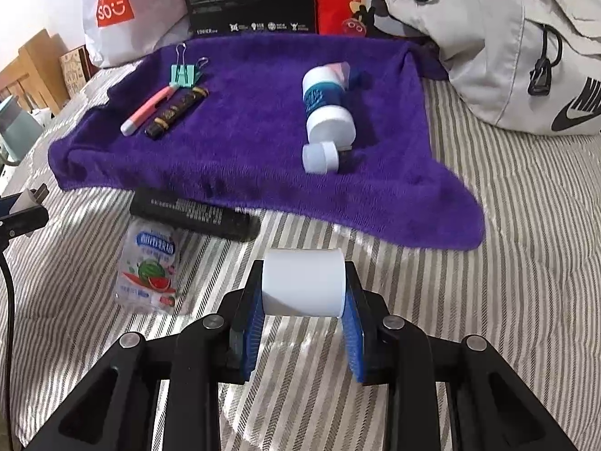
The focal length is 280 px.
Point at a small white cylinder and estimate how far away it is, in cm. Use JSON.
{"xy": [304, 289], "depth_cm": 9.9}
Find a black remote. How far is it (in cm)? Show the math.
Location: (194, 214)
Opposite edges: (191, 232), (199, 201)
Apparent span = sqrt((199 - 191)^2 + (232 - 201)^2) = 32 px
Actual span: about 2.0 cm
Depth = focal length * actual span / apparent span = 280 * 2.0 / 32 = 17.5 cm
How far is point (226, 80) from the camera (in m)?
0.291
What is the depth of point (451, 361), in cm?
6.4
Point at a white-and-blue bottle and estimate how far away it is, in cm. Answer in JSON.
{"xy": [326, 103], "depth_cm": 19.7}
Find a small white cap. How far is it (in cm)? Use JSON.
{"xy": [319, 157], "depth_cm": 18.8}
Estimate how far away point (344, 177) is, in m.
0.157
